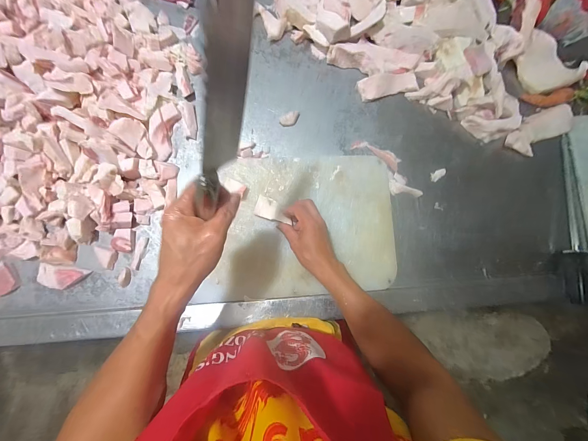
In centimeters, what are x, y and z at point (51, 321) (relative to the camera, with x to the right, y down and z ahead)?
(-46.2, 19.1, 48.4)

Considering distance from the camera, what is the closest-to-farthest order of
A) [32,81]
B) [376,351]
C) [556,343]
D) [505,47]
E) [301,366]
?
[301,366], [376,351], [32,81], [505,47], [556,343]

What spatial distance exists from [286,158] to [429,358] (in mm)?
431

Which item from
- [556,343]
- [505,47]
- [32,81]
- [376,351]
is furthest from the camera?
[556,343]

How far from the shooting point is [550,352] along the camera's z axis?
1449mm

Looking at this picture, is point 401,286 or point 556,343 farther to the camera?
point 556,343

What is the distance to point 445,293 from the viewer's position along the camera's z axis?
0.565 meters

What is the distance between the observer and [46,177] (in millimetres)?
494

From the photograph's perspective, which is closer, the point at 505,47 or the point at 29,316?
the point at 29,316

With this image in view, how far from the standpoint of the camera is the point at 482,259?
591mm

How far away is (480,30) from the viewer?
63.6cm

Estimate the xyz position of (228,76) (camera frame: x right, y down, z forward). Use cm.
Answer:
(-6.0, -13.2, 23.3)

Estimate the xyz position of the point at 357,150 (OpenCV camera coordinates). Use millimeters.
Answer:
(146, -161, 586)

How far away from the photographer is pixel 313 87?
1.943ft

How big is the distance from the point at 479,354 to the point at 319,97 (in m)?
1.616

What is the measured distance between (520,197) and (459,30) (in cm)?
44.3

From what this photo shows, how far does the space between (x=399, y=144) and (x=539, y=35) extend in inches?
17.84

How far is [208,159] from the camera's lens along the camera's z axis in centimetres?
25.5

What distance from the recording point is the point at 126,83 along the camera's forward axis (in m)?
0.526

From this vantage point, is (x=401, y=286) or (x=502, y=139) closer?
(x=401, y=286)

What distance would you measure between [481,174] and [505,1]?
0.471 meters

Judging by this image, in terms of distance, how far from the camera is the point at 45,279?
0.491 metres

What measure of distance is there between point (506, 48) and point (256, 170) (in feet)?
2.229
